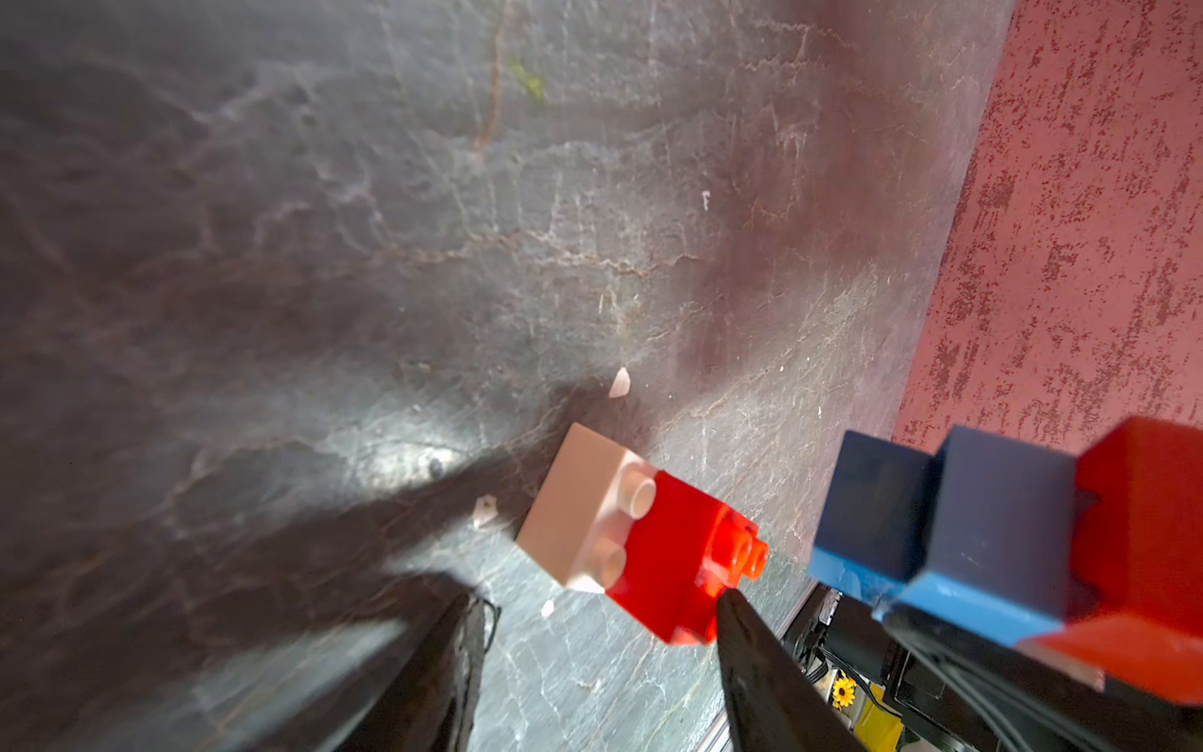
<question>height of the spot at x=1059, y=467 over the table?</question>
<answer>It's 89 mm up.</answer>
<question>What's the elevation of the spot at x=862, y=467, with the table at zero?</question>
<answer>Its height is 57 mm.</answer>
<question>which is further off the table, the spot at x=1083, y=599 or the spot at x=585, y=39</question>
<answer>The spot at x=1083, y=599 is higher.</answer>
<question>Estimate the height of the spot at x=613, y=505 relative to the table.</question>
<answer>Its height is 19 mm.</answer>
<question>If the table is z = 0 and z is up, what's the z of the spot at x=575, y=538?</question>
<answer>Its height is 16 mm.</answer>
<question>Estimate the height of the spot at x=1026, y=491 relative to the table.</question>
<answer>Its height is 85 mm.</answer>
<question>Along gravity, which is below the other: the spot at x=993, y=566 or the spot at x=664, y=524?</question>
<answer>The spot at x=664, y=524 is lower.</answer>
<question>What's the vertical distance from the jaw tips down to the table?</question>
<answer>I'd estimate 24 mm.</answer>
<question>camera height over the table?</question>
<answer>The camera is at 74 mm.</answer>
